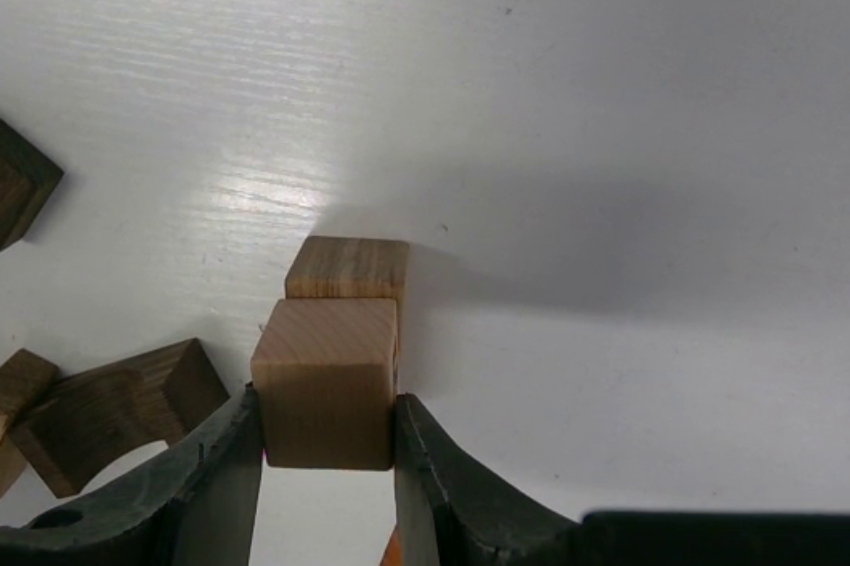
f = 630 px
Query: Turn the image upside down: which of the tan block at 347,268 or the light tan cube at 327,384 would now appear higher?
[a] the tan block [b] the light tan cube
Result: b
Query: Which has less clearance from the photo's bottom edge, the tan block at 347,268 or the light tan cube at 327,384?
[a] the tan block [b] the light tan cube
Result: b
